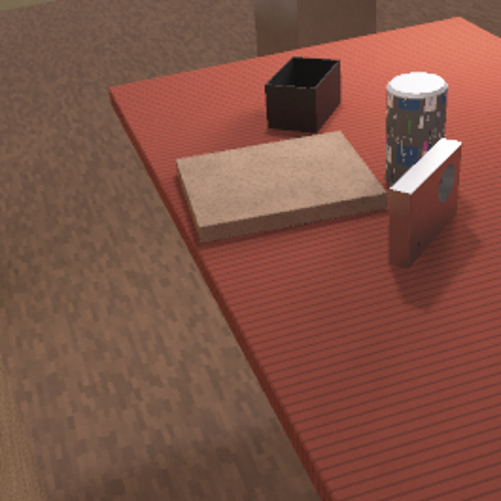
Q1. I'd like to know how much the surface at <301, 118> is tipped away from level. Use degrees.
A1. 90

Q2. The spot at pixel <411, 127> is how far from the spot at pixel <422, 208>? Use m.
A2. 0.131

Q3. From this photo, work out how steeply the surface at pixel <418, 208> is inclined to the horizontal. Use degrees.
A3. 90

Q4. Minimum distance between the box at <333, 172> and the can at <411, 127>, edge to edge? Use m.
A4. 0.017

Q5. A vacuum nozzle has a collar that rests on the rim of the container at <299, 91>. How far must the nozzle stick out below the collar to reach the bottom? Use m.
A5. 0.060

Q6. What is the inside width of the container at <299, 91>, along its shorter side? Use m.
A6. 0.067

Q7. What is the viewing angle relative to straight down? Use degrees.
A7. 58

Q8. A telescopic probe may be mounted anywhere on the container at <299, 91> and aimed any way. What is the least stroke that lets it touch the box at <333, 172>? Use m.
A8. 0.046

